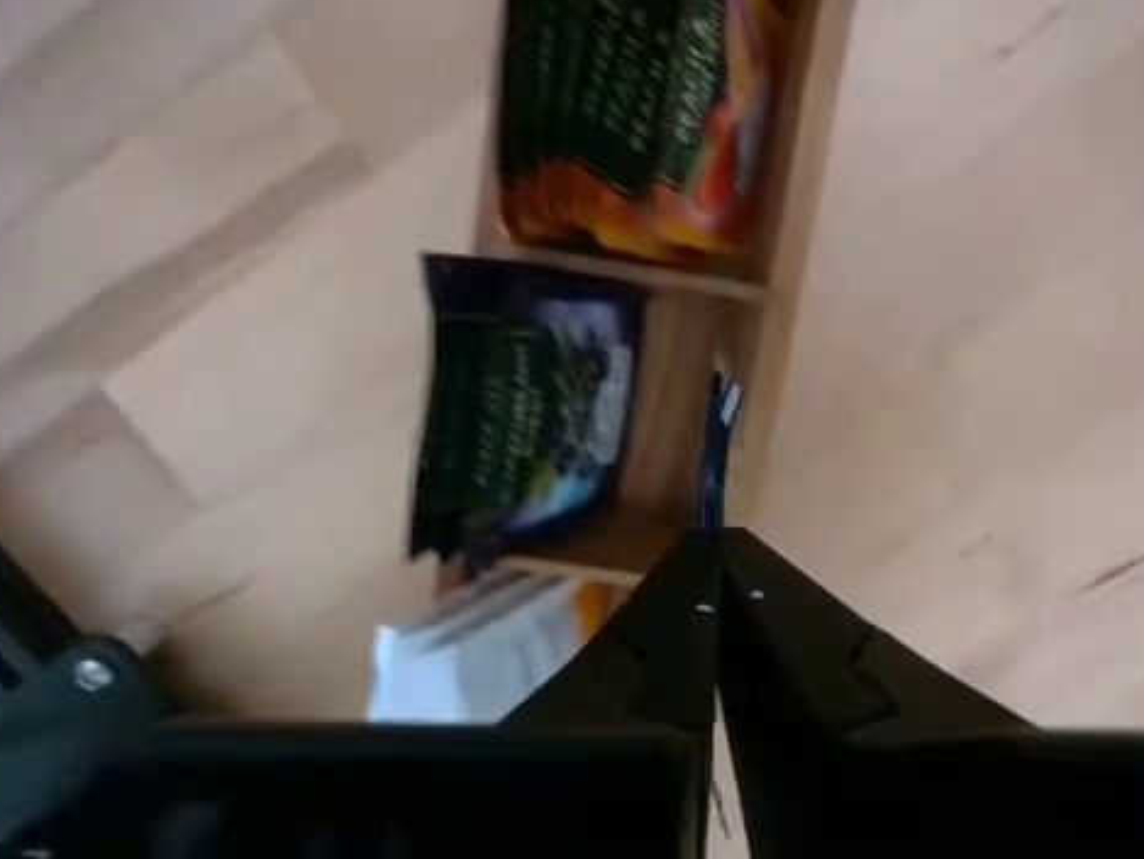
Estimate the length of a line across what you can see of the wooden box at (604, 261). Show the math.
Real size ≈ 7.7 cm
Endpoints: (477, 239), (796, 295)
Apparent size = √((796 - 477)² + (295 - 239)²) = 324 px
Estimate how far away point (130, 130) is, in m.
0.22
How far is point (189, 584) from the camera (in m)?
0.25
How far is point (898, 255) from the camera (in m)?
0.23
